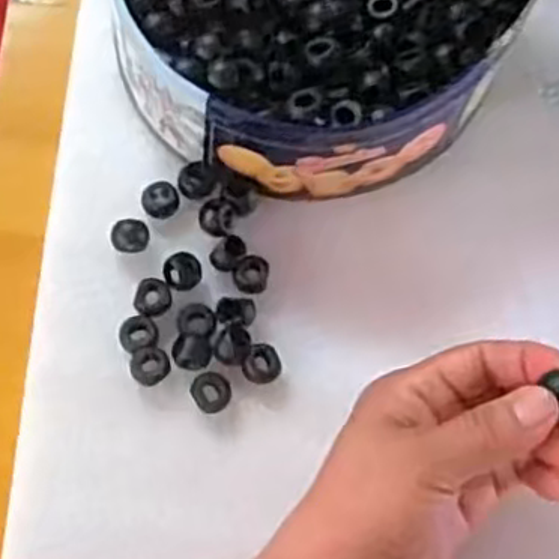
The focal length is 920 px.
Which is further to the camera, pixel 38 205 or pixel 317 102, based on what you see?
pixel 38 205

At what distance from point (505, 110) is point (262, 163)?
0.437 feet

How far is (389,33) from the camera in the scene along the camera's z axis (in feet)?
1.450

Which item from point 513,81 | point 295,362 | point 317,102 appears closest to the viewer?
point 317,102

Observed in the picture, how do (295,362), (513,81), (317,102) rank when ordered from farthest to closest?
1. (513,81)
2. (295,362)
3. (317,102)

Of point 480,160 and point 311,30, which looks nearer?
point 311,30

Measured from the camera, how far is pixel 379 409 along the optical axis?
1.234 ft

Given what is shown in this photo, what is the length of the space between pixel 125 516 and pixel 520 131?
0.870 feet

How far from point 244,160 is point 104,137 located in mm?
74

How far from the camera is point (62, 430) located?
0.403m

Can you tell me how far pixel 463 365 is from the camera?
385 mm

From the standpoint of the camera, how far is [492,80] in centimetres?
46.8

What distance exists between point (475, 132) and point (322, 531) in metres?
0.218

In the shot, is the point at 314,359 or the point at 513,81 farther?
the point at 513,81

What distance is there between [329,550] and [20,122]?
9.88 inches

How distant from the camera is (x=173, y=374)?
416 millimetres

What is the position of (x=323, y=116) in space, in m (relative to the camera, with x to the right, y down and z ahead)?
(0.017, -0.067, 0.387)

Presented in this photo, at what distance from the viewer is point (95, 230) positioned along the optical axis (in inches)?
16.98

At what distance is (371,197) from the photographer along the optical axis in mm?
458

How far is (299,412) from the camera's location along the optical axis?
1.374 ft

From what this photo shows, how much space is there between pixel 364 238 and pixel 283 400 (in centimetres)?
9.2

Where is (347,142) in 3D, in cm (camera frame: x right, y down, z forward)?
(2.8, -5.8, 39.6)

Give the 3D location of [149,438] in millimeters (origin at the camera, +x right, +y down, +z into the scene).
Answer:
(-58, 71, 409)
